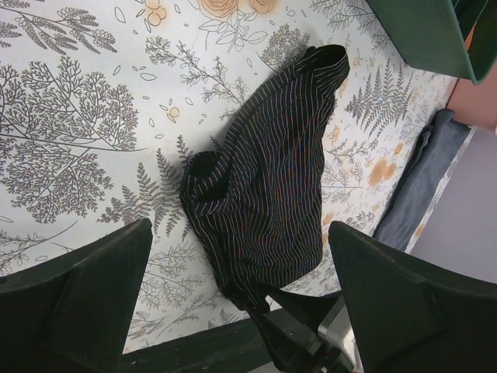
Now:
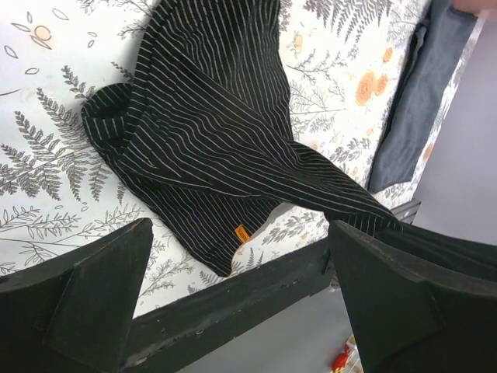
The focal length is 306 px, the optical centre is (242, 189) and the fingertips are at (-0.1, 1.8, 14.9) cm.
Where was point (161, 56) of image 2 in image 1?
[245, 136]
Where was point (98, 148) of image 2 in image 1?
[183, 196]
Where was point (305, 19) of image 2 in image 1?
[344, 117]
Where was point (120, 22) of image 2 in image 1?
[223, 109]
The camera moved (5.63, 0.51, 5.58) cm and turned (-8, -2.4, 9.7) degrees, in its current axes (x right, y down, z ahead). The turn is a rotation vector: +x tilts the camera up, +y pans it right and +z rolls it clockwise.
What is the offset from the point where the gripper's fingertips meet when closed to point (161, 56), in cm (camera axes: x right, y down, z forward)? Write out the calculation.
Same point in image 1: (245, 136)
Lens distortion: small
Without the rotation = (245, 136) rotated by (8, 2.4, -9.7) degrees = (245, 90)
Disparity in x = 245 - 161 = 84 px
Pixels from centre = 245 - 242 = 3 px
Depth = (focal length * move right - pixels from centre * move ahead) / disparity = (306 * 5.63 - 3 * 5.58) / 84 = (1722.78 - 16.74) / 84 = 1706.04 / 84 = 20.3 cm
Right of the camera = (x - centre x) * depth / focal length = (161 - 242) * 20.3 / 306 = -5.4 cm
Down from the camera = (y - centre y) * depth / focal length = (56 - 189) * 20.3 / 306 = -8.8 cm
Offset = (right, down, depth) - fingertips = (-5.4, -8.8, 20.3) - (-0.1, 1.8, 14.9) = (-5.3, -10.6, 5.4) cm
Would closing now pinch that exact spot? no
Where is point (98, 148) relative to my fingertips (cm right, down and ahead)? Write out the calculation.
Same point in image 1: (183, 196)
Lens distortion: small
Without the rotation = (183, 196) rotated by (8, 2.4, -9.7) degrees = (194, 162)
Disparity in x = 194 - 98 = 96 px
Pixels from centre = 194 - 242 = -48 px
Depth = (focal length * move right - pixels from centre * move ahead) / disparity = (306 * 5.63 - (-48) * 5.58) / 96 = (1722.78 - (-267.84)) / 96 = 1990.62 / 96 = 20.7 cm
Right of the camera = (x - centre x) * depth / focal length = (98 - 242) * 20.7 / 306 = -9.7 cm
Down from the camera = (y - centre y) * depth / focal length = (148 - 189) * 20.7 / 306 = -2.8 cm
Offset = (right, down, depth) - fingertips = (-9.7, -2.8, 20.7) - (-0.1, 1.8, 14.9) = (-9.6, -4.6, 5.8) cm
Would closing now pinch that exact spot? no
